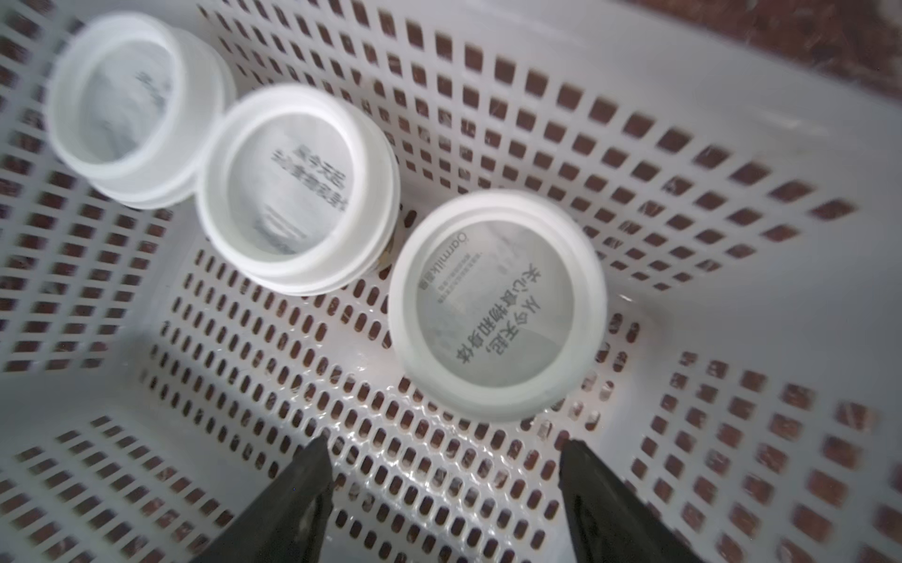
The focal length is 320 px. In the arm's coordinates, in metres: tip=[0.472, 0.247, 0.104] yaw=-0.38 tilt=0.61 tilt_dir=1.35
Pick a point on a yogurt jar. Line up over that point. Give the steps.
Yogurt jar: pixel (499, 294)
Spot straight below the gripper: (460, 397)
Error right in the image ≈ 0.017 m
Error up in the image ≈ 0.047 m
Image right, in the arm's axes = (cos(yaw), sin(yaw)) = (cos(-0.38), sin(-0.38)) = (0.929, -0.371)
Image up, in the arm's axes = (-sin(yaw), cos(yaw)) = (0.371, 0.929)
Move = error right × image right + error up × image up = 0.017 × (0.929, -0.371) + 0.047 × (0.371, 0.929) = (0.033, 0.037) m
New position = tip + move = (0.472, 0.247) + (0.033, 0.037) = (0.505, 0.284) m
Length of the move = √(0.033² + 0.037²) = 0.050 m
Lined up already (within 0.02 m)? 0.050 ≥ 0.02, so no
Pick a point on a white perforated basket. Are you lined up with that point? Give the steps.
White perforated basket: pixel (721, 167)
Spot straight below the gripper: (460, 397)
Error right in the image ≈ 0.078 m
Error up in the image ≈ 0.079 m
Image right, in the arm's axes = (cos(yaw), sin(yaw)) = (cos(-0.38), sin(-0.38)) = (0.929, -0.371)
Image up, in the arm's axes = (-sin(yaw), cos(yaw)) = (0.371, 0.929)
Move = error right × image right + error up × image up = 0.078 × (0.929, -0.371) + 0.079 × (0.371, 0.929) = (0.102, 0.044) m
New position = tip + move = (0.472, 0.247) + (0.102, 0.044) = (0.574, 0.291) m
Length of the move = √(0.102² + 0.044²) = 0.111 m
Lined up (within 0.02 m)? 0.111 ≥ 0.02, so no
